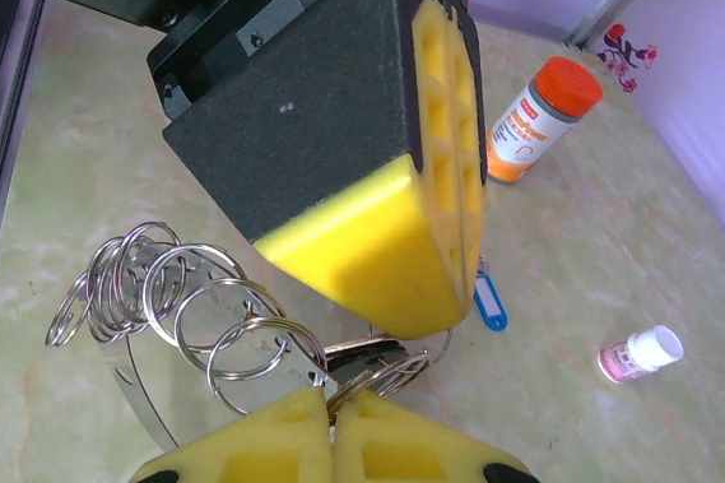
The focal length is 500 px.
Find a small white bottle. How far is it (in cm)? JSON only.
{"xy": [636, 357], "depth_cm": 35.0}
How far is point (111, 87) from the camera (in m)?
0.36
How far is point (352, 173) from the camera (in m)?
0.08
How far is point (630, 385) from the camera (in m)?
0.38
